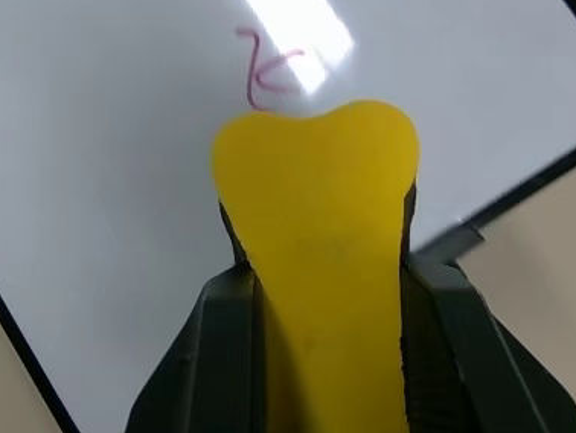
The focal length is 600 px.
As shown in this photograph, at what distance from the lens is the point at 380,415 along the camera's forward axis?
3.31 inches

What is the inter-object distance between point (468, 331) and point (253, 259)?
3.3cm

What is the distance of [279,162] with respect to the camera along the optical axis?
0.095 m

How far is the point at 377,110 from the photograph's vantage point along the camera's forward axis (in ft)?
0.325

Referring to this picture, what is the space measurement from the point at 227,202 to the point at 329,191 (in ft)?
0.052

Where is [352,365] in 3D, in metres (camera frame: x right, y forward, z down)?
(0.009, 0.086, 0.021)

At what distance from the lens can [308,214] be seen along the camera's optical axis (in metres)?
0.093

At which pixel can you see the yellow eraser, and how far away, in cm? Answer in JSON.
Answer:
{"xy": [328, 319], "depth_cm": 8.7}

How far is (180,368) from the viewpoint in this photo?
0.069m

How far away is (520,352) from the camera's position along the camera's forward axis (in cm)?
7.0

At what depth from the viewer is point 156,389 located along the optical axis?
0.066 m

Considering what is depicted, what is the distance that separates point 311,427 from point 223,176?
0.040 meters

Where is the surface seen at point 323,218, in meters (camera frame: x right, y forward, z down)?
(0.005, 0.093, 0.000)

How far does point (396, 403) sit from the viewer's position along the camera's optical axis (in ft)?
0.278
